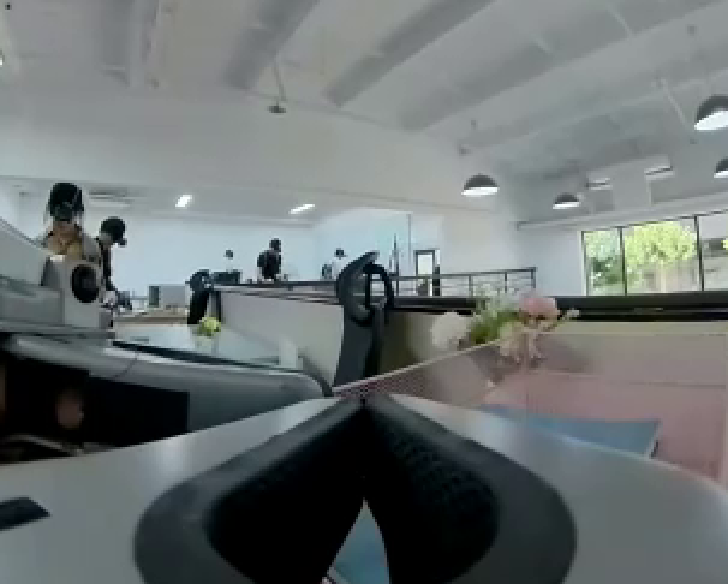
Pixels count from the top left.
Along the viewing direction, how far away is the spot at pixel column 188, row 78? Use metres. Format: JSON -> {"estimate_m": 3.81}
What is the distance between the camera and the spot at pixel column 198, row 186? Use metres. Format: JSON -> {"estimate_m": 4.27}
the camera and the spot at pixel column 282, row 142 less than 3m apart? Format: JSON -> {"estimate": false}
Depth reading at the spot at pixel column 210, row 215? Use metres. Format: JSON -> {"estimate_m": 5.11}
